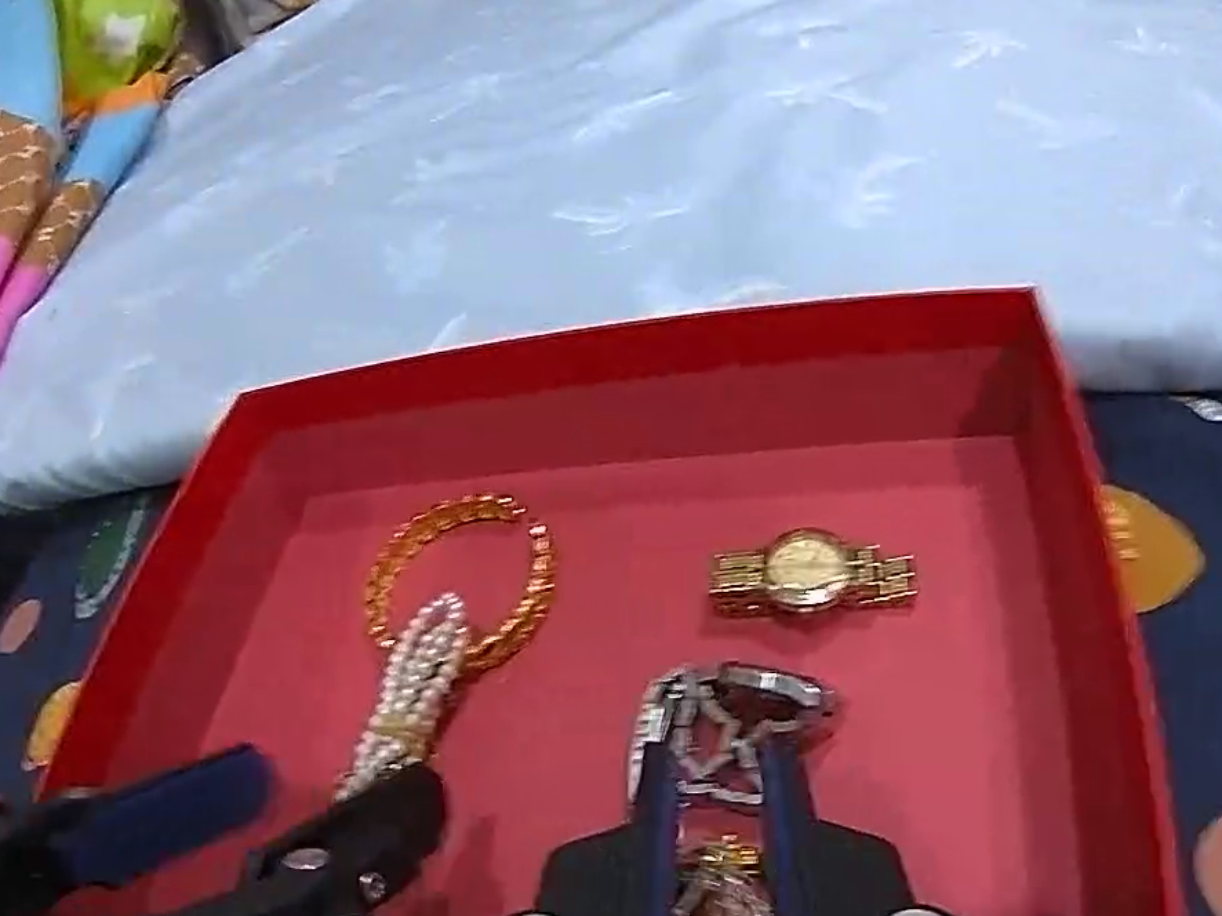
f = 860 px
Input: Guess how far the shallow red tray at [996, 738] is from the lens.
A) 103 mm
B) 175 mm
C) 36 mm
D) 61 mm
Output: B) 175 mm
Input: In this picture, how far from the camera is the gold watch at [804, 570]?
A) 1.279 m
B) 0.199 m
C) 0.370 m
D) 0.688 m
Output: B) 0.199 m
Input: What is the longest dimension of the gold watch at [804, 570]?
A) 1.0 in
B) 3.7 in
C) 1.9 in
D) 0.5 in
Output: C) 1.9 in
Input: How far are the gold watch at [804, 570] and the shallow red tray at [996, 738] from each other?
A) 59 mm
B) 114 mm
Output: A) 59 mm
